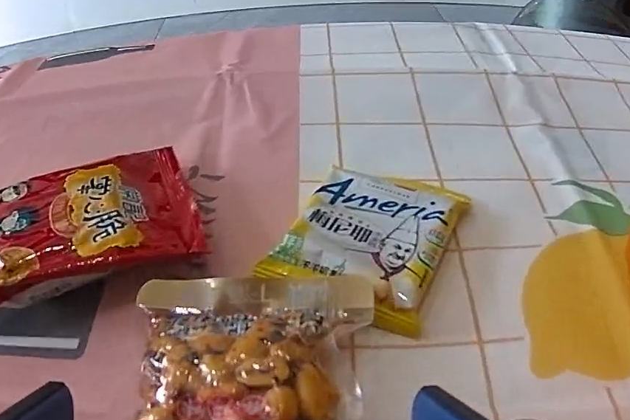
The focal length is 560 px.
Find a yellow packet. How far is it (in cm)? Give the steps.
Position in the image: (385, 229)
Opposite edges: (301, 215), (437, 267)
Apparent size = √((437 - 301)² + (267 - 215)²) = 146 px
Real size ≈ 6.1 cm
Depth = focal length · real size / apparent size = 560 · 6.1 / 146 = 23.4 cm
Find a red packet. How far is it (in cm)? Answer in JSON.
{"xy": [45, 236], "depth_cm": 22.8}
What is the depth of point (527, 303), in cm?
20.3
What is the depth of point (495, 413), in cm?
17.4
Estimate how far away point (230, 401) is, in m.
0.17
